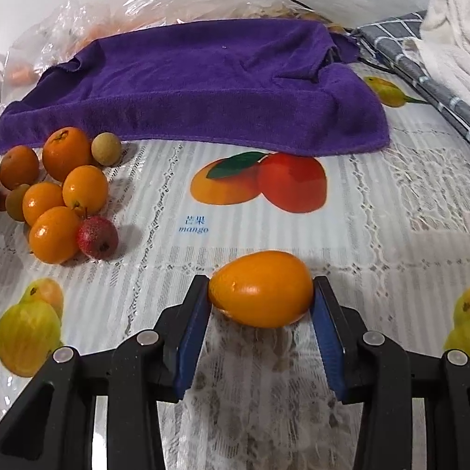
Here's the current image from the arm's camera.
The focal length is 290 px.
Would nudging the camera rightward bring the round orange at column 68, row 148 closer to the middle of the view?
Answer: No
Subtracting the camera distance of the round orange at column 68, row 148 from that of the oval orange-yellow fruit at column 266, row 289, is the result positive or negative?
Answer: Negative
In a mirrored copy of the camera image, which side of the small oval orange fruit at column 42, row 197 would the oval orange-yellow fruit at column 266, row 289 appear on: left or right?
Answer: Left
Would the oval orange-yellow fruit at column 266, row 289 need a longer hook than the round orange at column 68, row 148 to pull it in to the camera?
Answer: No
With x increasing rightward in the image, would sorting the list [the oval orange-yellow fruit at column 266, row 289, the round orange at column 68, row 148] by ascending x leave it unchanged?
Answer: No
Suppose you trimmed away the right half of the picture. Would most of the small oval orange fruit at column 42, row 197 remain?
Answer: Yes
